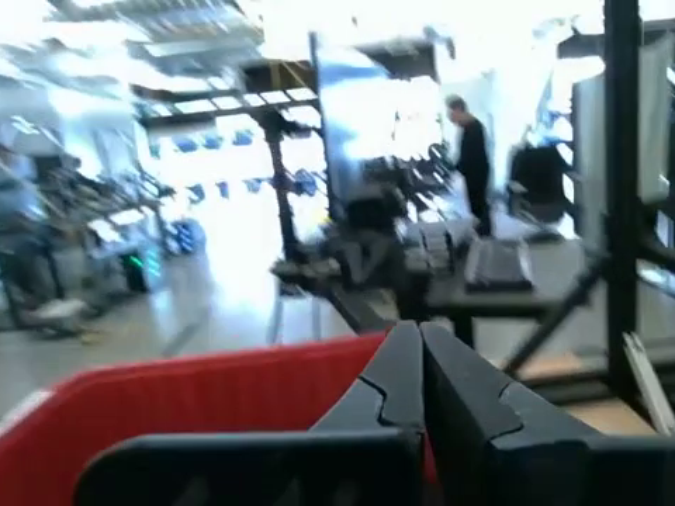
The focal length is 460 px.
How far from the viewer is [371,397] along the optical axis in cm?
6.8

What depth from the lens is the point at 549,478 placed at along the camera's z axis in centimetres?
4.3

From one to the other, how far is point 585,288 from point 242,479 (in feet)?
2.35

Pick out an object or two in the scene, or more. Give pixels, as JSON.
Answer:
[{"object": "standing person", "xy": [467, 141]}]

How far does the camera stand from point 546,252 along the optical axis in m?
1.26

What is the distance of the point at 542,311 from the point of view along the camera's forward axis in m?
0.92

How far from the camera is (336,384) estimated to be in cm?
52.9

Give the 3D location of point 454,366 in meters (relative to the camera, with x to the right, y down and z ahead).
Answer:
(0.021, 0.020, 0.079)

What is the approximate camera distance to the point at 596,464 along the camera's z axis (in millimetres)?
35

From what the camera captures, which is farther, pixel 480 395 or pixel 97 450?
pixel 97 450

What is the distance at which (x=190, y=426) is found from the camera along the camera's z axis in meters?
0.54

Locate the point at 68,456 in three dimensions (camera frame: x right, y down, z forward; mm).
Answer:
(-280, 213, 496)

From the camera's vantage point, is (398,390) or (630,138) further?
(630,138)

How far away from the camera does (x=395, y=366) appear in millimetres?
79

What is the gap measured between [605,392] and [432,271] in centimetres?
39.8

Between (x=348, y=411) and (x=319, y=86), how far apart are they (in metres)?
1.01

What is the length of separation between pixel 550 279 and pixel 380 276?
693mm

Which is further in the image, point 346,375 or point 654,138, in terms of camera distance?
point 654,138
